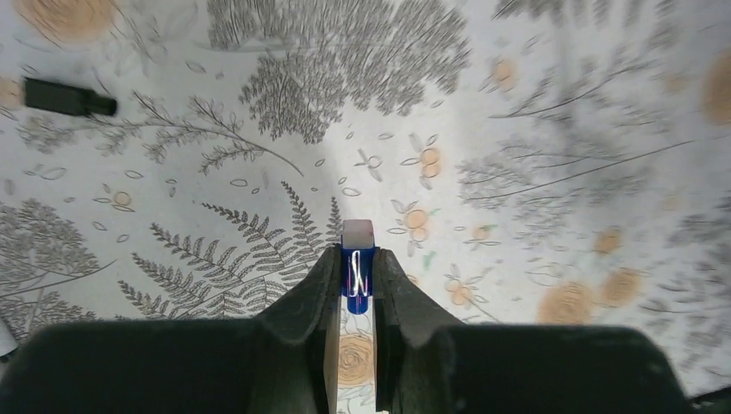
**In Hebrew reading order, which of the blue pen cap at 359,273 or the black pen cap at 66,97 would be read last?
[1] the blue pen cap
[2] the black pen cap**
2

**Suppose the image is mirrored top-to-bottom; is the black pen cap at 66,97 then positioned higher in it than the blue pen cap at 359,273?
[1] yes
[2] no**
2

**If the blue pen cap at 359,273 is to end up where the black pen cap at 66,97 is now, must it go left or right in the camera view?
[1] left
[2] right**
1

